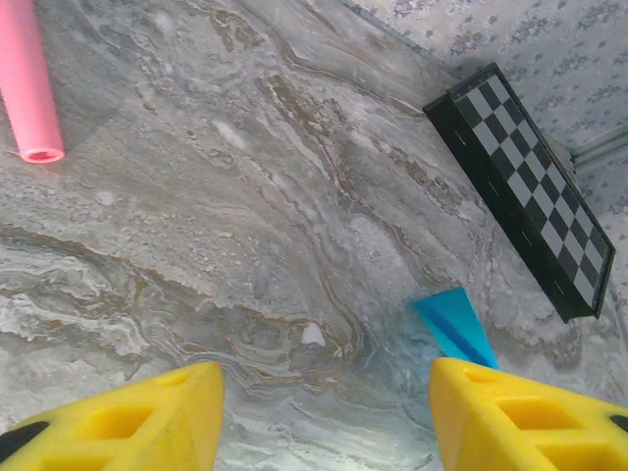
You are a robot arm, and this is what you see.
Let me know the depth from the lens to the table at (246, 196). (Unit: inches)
12.4
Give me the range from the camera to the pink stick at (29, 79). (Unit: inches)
8.9
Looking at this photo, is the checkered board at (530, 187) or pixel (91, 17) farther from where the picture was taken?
checkered board at (530, 187)
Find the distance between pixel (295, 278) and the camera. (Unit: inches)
12.4
